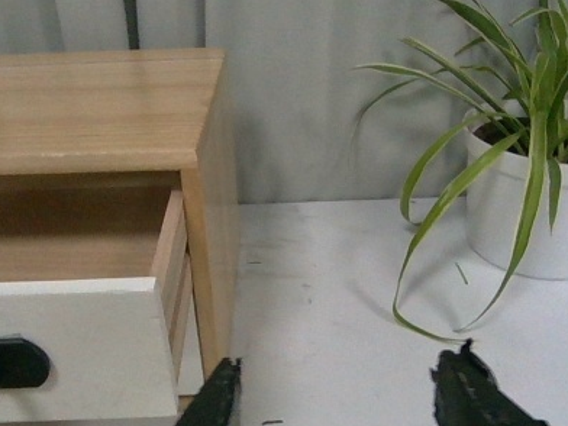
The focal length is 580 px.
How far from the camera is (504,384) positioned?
0.450 m

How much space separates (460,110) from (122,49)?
371 mm

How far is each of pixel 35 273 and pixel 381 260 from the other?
36.1 centimetres

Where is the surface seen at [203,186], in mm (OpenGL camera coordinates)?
(-48, 16, -342)

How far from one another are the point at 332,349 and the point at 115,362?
269 mm

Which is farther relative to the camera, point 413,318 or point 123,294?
point 413,318

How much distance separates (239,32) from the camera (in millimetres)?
604

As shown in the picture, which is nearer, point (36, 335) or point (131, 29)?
point (36, 335)

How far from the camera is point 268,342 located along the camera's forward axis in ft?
1.635

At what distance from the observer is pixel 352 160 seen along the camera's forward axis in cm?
69.4

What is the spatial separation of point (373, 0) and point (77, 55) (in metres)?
0.298

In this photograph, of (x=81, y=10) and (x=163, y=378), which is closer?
(x=163, y=378)

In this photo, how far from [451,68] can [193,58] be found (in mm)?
265

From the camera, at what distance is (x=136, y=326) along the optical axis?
240 millimetres

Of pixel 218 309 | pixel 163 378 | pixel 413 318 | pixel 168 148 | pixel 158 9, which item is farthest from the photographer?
pixel 158 9

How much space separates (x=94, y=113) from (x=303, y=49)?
0.967 ft

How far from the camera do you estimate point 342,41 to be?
61.5 centimetres

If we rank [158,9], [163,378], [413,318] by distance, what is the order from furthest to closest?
[158,9], [413,318], [163,378]

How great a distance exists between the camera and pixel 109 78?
18.46 inches

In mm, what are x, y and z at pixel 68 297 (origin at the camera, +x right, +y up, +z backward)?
(-88, -35, -231)

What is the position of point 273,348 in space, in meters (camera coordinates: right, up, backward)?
(-0.010, -0.116, -0.491)

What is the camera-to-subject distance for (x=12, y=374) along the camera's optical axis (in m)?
0.245

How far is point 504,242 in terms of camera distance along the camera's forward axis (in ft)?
1.871
